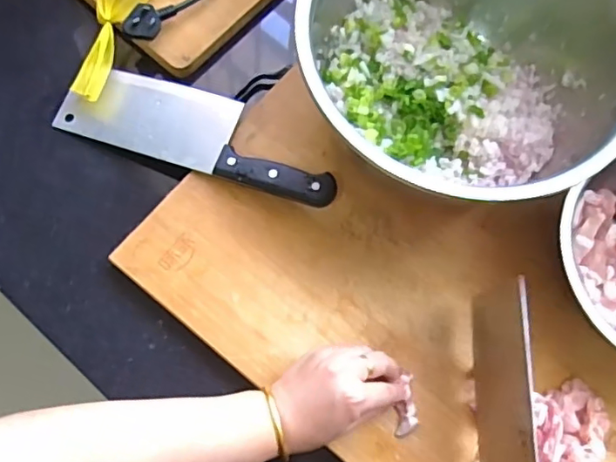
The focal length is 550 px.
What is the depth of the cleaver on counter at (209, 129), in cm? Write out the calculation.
Edge pixels: (64, 97), (335, 180)
Actual size ≈ 26.2 cm
Apparent size = √((335 − 64)² + (180 − 97)²) = 283 px
Distance = focal length × actual size / apparent size = 550 × 26.2 / 283 = 50.9 cm
